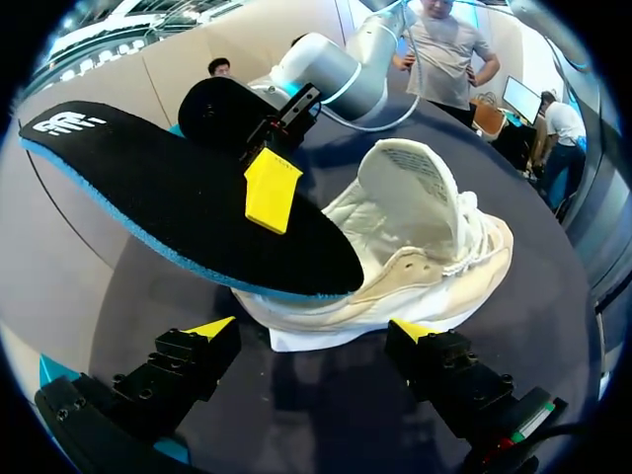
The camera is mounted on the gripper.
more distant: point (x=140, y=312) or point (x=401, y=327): point (x=140, y=312)
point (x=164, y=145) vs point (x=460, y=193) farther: point (x=460, y=193)
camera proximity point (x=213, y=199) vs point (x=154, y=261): point (x=213, y=199)
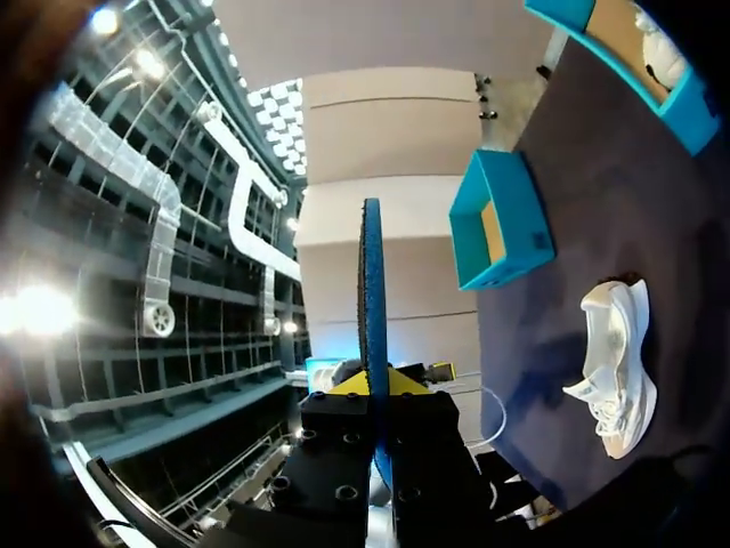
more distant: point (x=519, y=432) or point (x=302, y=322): point (x=302, y=322)
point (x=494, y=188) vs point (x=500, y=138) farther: point (x=500, y=138)
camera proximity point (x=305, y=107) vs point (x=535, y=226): point (x=535, y=226)
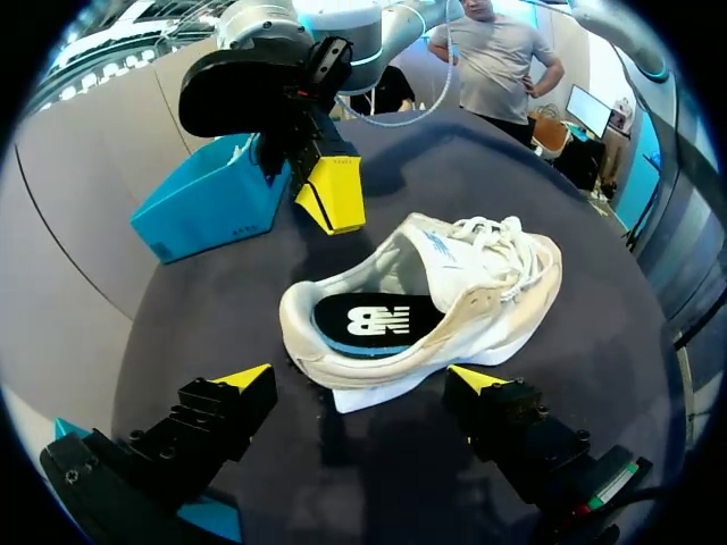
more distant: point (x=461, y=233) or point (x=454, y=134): point (x=454, y=134)
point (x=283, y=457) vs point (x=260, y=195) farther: point (x=260, y=195)
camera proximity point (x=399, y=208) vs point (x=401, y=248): point (x=401, y=248)
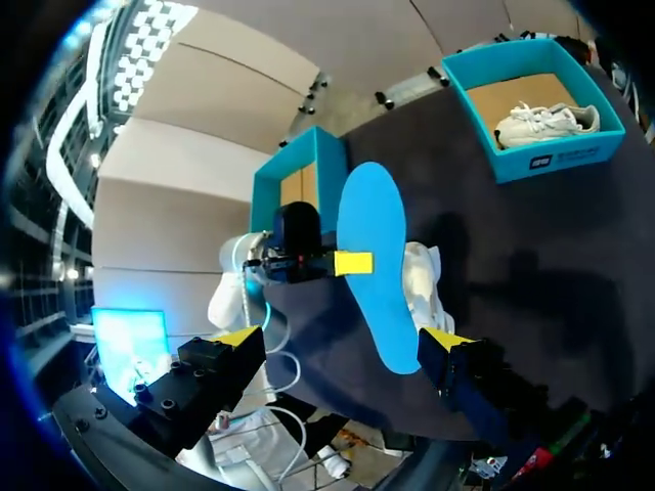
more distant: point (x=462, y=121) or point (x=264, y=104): point (x=264, y=104)
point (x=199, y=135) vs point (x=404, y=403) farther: point (x=199, y=135)
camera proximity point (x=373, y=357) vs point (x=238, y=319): point (x=238, y=319)
